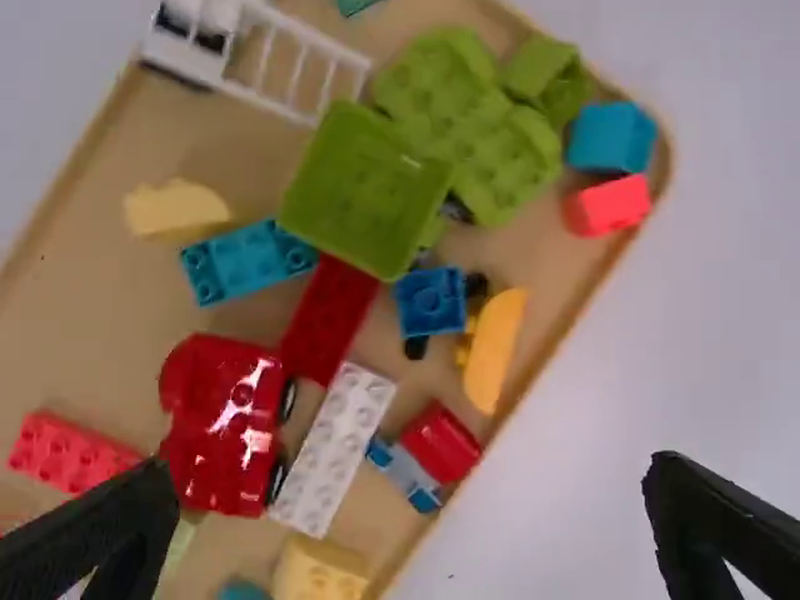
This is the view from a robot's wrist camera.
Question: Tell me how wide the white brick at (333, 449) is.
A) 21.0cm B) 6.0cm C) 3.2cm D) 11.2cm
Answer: C

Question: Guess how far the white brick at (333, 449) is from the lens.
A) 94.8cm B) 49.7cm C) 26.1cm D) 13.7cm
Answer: C

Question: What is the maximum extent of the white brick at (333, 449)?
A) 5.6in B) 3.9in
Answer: B

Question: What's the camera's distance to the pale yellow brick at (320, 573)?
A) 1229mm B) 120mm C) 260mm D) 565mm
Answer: C

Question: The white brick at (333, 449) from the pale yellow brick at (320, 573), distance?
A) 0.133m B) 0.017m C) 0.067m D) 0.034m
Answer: C

